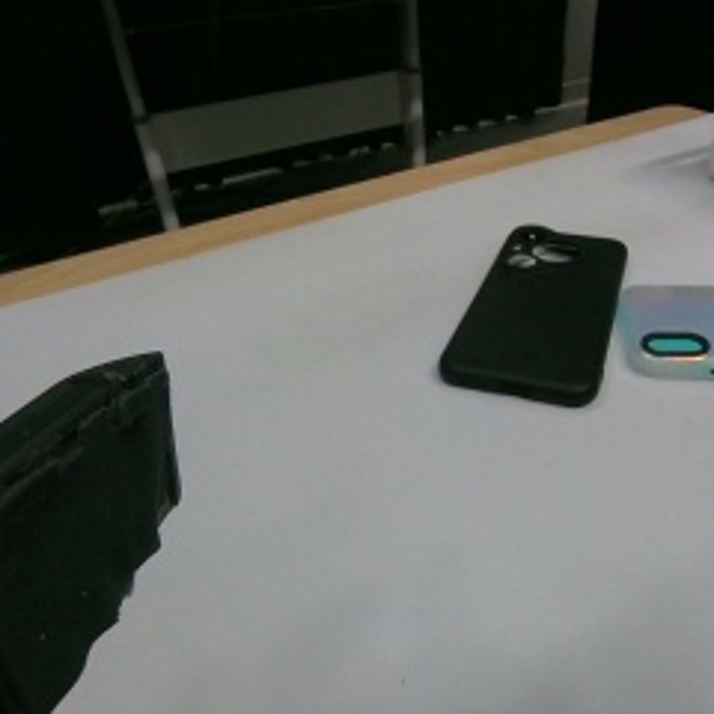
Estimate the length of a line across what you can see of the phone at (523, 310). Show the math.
Real span: about 7.4 cm
Edges: (474, 300), (611, 328)
Span in pixels = sqrt((611 - 474)^2 + (328 - 300)^2) = 140 px
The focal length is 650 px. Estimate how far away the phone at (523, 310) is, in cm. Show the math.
Depth = focal length * real span / span in pixels = 650 * 7.4 / 140 = 34.4 cm
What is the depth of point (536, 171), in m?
0.547
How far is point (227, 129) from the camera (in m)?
1.687
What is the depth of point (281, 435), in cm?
29.0
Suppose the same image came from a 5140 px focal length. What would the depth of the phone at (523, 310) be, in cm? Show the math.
Depth = focal length * real span / span in pixels = 5140 * 7.4 / 140 = 271.7 cm
